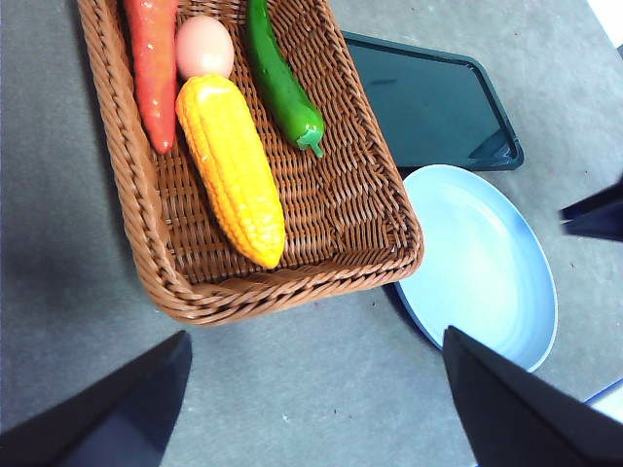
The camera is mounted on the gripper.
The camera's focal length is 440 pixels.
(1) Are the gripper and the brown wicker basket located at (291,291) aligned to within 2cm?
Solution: No.
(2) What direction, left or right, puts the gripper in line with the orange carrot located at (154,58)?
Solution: Left.
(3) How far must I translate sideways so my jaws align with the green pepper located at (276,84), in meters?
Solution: Left: 0.035m.
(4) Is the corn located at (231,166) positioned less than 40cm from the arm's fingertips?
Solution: Yes.
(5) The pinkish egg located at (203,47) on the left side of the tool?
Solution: Yes.
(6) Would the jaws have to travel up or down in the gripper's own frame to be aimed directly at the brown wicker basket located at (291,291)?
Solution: Down.
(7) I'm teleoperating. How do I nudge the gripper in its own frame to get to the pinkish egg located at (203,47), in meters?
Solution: Left: 0.084m, up: 0.085m, forward: 0.241m.
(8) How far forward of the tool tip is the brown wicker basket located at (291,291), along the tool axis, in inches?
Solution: 4.6in.
